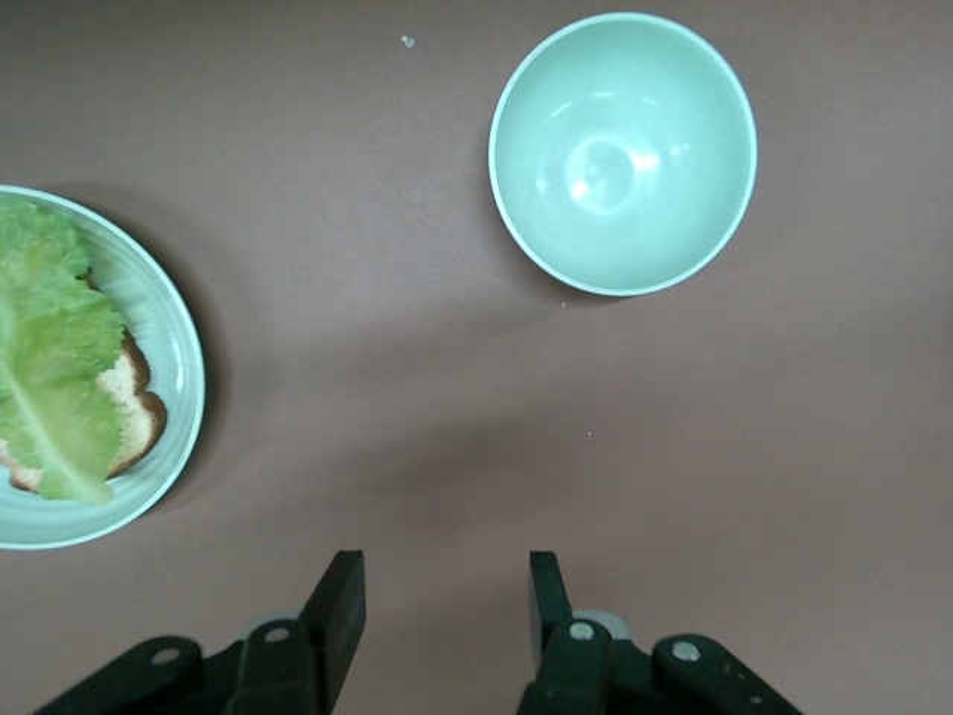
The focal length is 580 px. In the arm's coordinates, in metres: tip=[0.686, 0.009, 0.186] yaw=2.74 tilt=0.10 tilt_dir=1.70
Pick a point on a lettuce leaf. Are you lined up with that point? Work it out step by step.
Lettuce leaf: at (54, 350)
Where the gripper would land: (448, 411)
Offset right in the picture ≈ -0.207 m
Offset up in the picture ≈ 0.048 m
Picture right, in the arm's axes = (cos(yaw), sin(yaw)) = (cos(2.74), sin(2.74)) = (-0.920, 0.391)
Picture up, in the arm's axes = (-sin(yaw), cos(yaw)) = (-0.391, -0.920)
Move = offset right × picture right + offset up × picture up = -0.207 × (-0.920, 0.391) + 0.048 × (-0.391, -0.920) = (0.172, -0.125) m
Target = tip + move = (0.686, 0.009) + (0.172, -0.125) = (0.858, -0.116) m
Length of the move = √(0.172² + (-0.125)²) = 0.213 m
Lined up (within 0.02 m)? 0.213 ≥ 0.02, so no
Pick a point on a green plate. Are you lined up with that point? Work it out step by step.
Green plate: at (157, 335)
Where the gripper would land: (448, 411)
Offset right in the picture ≈ -0.166 m
Offset up in the picture ≈ 0.051 m
Picture right, in the arm's axes = (cos(yaw), sin(yaw)) = (cos(2.74), sin(2.74)) = (-0.920, 0.391)
Picture up, in the arm's axes = (-sin(yaw), cos(yaw)) = (-0.391, -0.920)
Move = offset right × picture right + offset up × picture up = -0.166 × (-0.920, 0.391) + 0.051 × (-0.391, -0.920) = (0.133, -0.112) m
Target = tip + move = (0.686, 0.009) + (0.133, -0.112) = (0.819, -0.103) m
Length of the move = √(0.133² + (-0.112)²) = 0.174 m
Lined up (within 0.02 m)? 0.174 ≥ 0.02, so no
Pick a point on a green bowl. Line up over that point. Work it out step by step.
Green bowl: at (623, 151)
Where the gripper would land: (448, 411)
Offset right in the picture ≈ 0.104 m
Offset up in the picture ≈ 0.149 m
Picture right, in the arm's axes = (cos(yaw), sin(yaw)) = (cos(2.74), sin(2.74)) = (-0.920, 0.391)
Picture up, in the arm's axes = (-sin(yaw), cos(yaw)) = (-0.391, -0.920)
Move = offset right × picture right + offset up × picture up = 0.104 × (-0.920, 0.391) + 0.149 × (-0.391, -0.920) = (-0.154, -0.096) m
Target = tip + move = (0.686, 0.009) + (-0.154, -0.096) = (0.532, -0.087) m
Length of the move = √((-0.154)² + (-0.096)²) = 0.181 m
Lined up to begin with (within 0.02 m)? 0.181 ≥ 0.02, so no
